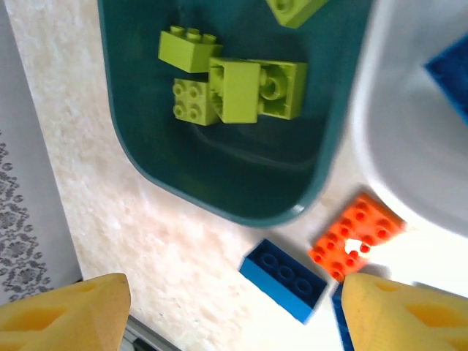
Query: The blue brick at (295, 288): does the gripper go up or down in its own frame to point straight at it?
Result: down
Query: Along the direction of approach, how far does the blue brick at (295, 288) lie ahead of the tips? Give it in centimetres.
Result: about 9.0 cm
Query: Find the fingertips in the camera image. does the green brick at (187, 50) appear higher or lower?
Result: higher
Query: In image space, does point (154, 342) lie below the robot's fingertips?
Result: yes
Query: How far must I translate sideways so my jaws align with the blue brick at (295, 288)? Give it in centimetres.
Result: right 4.6 cm
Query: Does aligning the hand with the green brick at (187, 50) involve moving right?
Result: no
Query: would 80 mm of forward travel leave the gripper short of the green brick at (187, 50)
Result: yes
